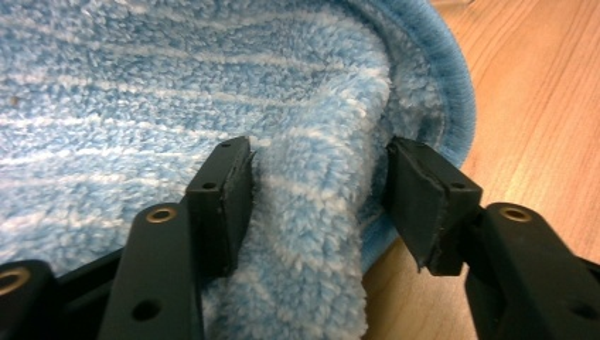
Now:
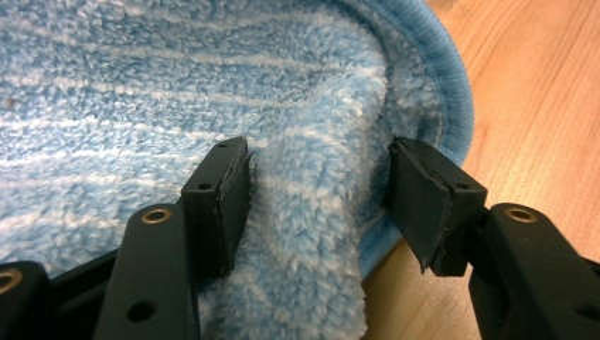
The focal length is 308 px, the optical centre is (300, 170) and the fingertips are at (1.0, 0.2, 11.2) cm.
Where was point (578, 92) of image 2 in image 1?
[579, 100]
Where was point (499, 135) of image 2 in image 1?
[502, 138]
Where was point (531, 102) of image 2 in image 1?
[534, 107]
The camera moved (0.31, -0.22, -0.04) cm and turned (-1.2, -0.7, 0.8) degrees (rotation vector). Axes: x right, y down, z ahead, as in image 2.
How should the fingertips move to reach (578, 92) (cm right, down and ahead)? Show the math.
In image 1: (579, 100)
Lens distortion: small
Corrected for the turn = (579, 100) rotated by (1.2, 0.7, -0.8) degrees = (586, 88)
Parallax in x = 586 − 578 = 8 px, too small to triangulate
Depth by eye ≈ 11.9 cm
Right of the camera = (x − centre x) × depth / focal length = (578 − 300) × 11.9 / 308 = 10.7 cm
Down from the camera = (y − centre y) × depth / focal length = (92 − 170) × 11.9 / 308 = -3.0 cm
From the fingertips = (right, down, depth) − fingertips = (10.7, -3.0, 11.9) − (1.0, 0.2, 11.2) = (9.7, -3.2, 0.7) cm
If I closed now, would that point be between the fingertips? no
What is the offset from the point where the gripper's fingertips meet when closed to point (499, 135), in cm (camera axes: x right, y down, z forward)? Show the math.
In image 1: (502, 138)
Lens distortion: small
Corrected for the turn = (502, 138) rotated by (1.2, 0.7, -0.8) degrees = (507, 128)
Parallax in x = 507 − 499 = 8 px, too small to triangulate
Depth by eye ≈ 11.5 cm
Right of the camera = (x − centre x) × depth / focal length = (499 − 300) × 11.5 / 308 = 7.4 cm
Down from the camera = (y − centre y) × depth / focal length = (135 − 170) × 11.5 / 308 = -1.3 cm
From the fingertips = (right, down, depth) − fingertips = (7.4, -1.3, 11.5) − (1.0, 0.2, 11.2) = (6.4, -1.5, 0.3) cm
If I closed now, would that point be between the fingertips? no
